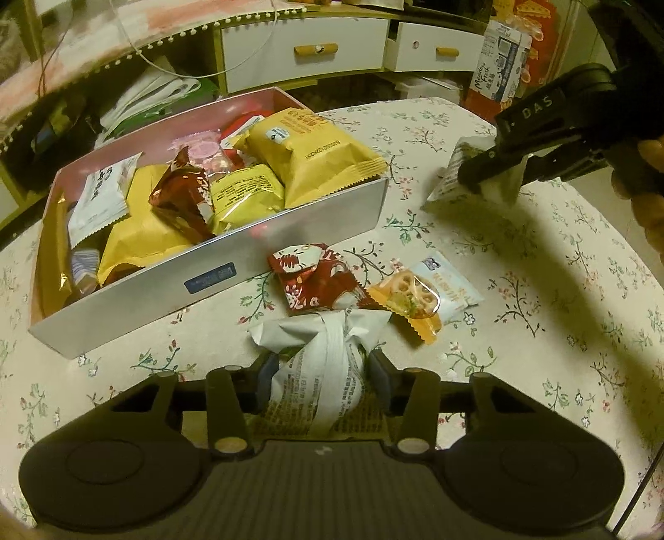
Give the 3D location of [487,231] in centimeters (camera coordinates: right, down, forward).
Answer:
(13.6, -4.4, 22.8)

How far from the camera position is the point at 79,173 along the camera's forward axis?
22.3cm

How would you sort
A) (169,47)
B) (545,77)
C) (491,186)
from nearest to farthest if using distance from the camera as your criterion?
(491,186), (169,47), (545,77)

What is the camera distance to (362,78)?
784mm

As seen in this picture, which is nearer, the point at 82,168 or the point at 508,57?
the point at 82,168

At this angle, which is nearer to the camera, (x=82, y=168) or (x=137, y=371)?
(x=137, y=371)

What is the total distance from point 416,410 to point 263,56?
734 millimetres

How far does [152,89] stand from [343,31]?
18.61 inches

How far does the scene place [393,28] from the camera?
64.3cm

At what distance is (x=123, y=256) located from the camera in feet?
0.527

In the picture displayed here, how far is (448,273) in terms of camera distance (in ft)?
0.632

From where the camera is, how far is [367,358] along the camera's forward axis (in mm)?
133

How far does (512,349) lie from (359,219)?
5.27 inches

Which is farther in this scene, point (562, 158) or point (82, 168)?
point (82, 168)

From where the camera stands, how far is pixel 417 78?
79.9 centimetres

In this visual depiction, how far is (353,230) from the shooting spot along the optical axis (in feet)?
0.688

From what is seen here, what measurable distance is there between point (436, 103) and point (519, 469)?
1.545ft

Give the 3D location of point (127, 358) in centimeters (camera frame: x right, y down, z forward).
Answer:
(-12.0, 4.5, 15.9)

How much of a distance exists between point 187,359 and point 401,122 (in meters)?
0.334

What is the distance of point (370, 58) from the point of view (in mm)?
678

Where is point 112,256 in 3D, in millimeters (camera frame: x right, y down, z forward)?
(-128, -17, 157)

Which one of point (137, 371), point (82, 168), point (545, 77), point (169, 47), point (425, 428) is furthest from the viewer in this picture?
point (545, 77)

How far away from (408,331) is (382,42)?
845 millimetres
